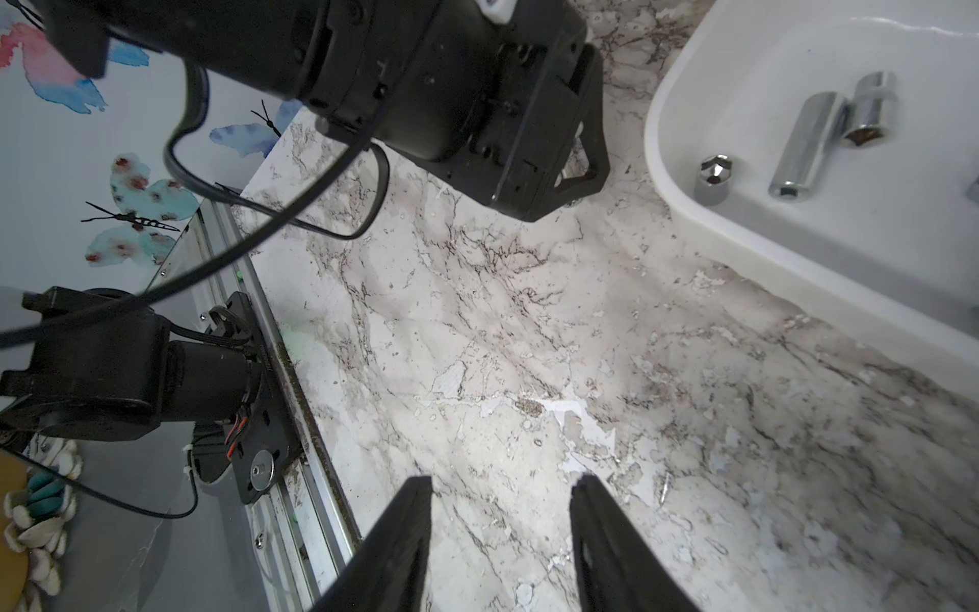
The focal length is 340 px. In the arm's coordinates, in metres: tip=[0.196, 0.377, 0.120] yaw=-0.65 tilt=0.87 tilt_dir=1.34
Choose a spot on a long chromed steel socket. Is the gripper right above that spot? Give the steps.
Long chromed steel socket: pixel (817, 130)
Where the gripper would land: (581, 461)
Offset right in the image ~ 0.129 m
Offset up in the image ~ 0.144 m
Image right, in the arm's axes = (cos(yaw), sin(yaw)) = (cos(-0.65), sin(-0.65)) = (0.796, -0.605)
Image up, in the arm's axes = (-sin(yaw), cos(yaw)) = (0.605, 0.796)
Move = offset right * image right + offset up * image up = 0.129 * (0.796, -0.605) + 0.144 * (0.605, 0.796) = (0.190, 0.037) m
New position = tip + move = (0.196, 0.377) + (0.190, 0.037) = (0.386, 0.414) m
Length of the move = sqrt(0.190**2 + 0.037**2) = 0.194 m
Lined up (within 0.02 m)? 0.194 >= 0.02, so no
